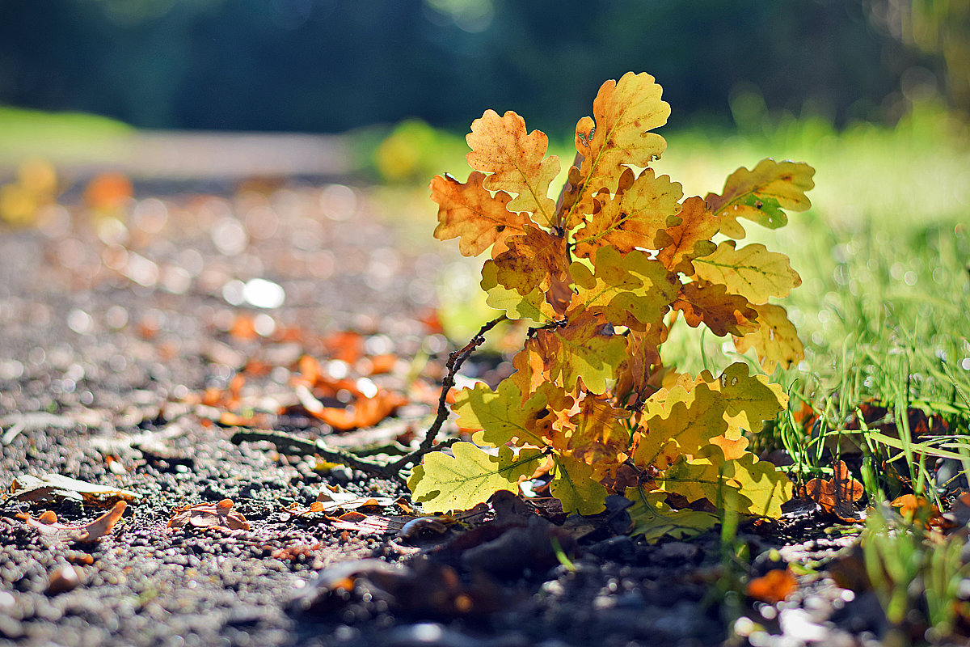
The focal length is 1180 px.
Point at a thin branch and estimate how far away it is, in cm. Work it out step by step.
Position in the image: (373, 466)
Opposite edges: (234, 442), (503, 320)
Size in pixels = √((503 - 234)² + (442 - 320)²) = 295 px
Actual size ≈ 17.6 cm
Depth = focal length × actual size / size in pixels = 1180 × 17.6 / 295 = 70.4 cm
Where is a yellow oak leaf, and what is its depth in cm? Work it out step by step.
Position in the image: (616, 137)
Opposite edges: (567, 227), (649, 76)
Size in pixels = √((649 - 567)² + (227 - 76)²) = 172 px
Actual size ≈ 8.7 cm
Depth = focal length × actual size / size in pixels = 1180 × 8.7 / 172 = 59.7 cm
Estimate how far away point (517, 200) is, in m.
0.600
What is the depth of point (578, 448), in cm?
60.1
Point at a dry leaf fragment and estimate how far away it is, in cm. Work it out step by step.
Position in the image: (66, 490)
Opposite edges: (10, 486), (141, 496)
Size in pixels = √((141 - 10)² + (496 - 486)²) = 131 px
Actual size ≈ 7.5 cm
Depth = focal length × actual size / size in pixels = 1180 × 7.5 / 131 = 67.6 cm
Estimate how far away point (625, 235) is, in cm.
60.8
